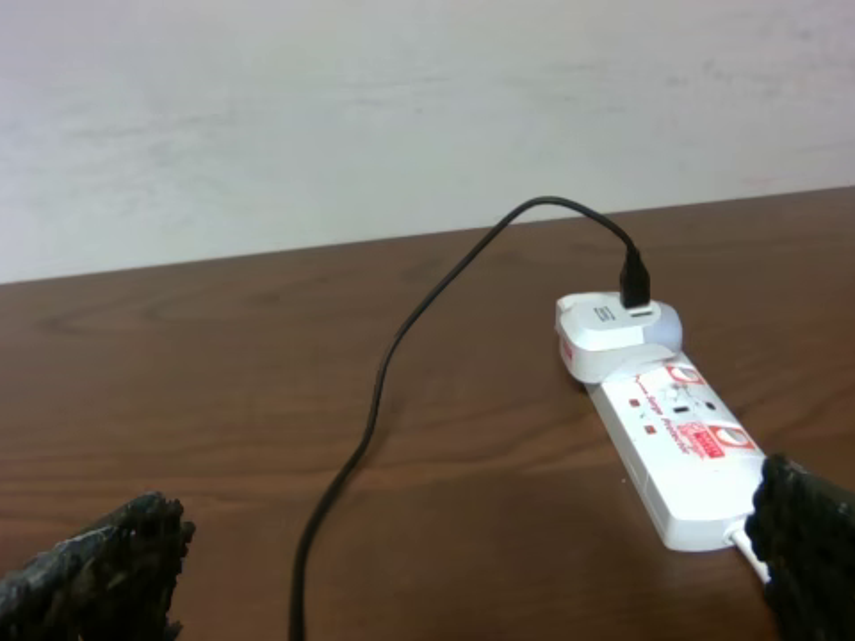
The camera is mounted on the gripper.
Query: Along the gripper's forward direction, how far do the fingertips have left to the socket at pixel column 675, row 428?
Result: ~7.0 inches
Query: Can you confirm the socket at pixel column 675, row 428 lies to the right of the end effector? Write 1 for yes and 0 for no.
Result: 1
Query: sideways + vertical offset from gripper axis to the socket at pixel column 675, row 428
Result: right: 4.7 inches, then down: 4.2 inches
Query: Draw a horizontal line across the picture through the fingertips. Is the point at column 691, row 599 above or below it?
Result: below
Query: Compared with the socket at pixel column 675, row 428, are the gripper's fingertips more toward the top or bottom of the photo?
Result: bottom
